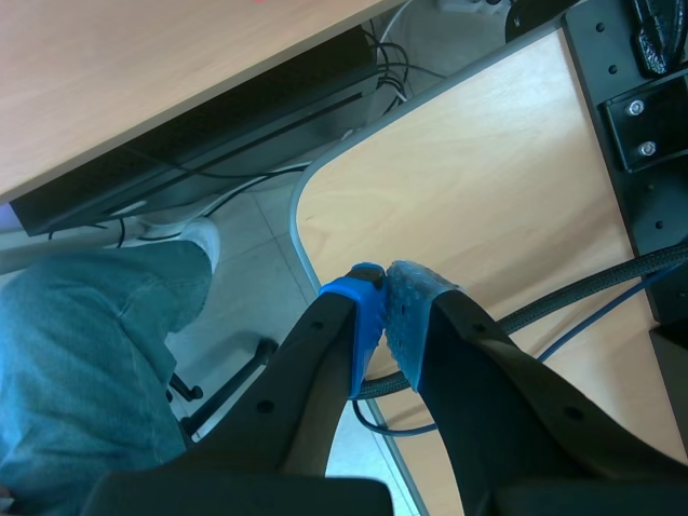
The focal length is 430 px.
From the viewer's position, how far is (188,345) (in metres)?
1.14

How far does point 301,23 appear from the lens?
31.6 cm

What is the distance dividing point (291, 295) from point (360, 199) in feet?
2.69

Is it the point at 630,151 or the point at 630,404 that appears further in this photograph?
the point at 630,404

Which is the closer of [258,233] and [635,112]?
[635,112]

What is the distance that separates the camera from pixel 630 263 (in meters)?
0.30

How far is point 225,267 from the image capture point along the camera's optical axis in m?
1.10

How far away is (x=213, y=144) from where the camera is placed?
1.605 feet

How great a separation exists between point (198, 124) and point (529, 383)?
1.569 ft

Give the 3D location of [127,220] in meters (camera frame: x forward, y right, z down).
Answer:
(1.009, -0.514, -0.088)

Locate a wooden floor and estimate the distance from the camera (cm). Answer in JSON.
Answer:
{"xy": [484, 194], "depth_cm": 32.0}

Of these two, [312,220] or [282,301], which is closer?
[312,220]

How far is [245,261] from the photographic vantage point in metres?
1.10

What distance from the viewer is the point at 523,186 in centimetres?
31.8

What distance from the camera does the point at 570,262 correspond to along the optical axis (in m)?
0.33

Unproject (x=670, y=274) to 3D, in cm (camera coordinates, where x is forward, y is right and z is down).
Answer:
(32.0, 25.0, 1.3)

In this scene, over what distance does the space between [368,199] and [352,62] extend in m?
0.22

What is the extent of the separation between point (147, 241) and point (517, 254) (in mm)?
968
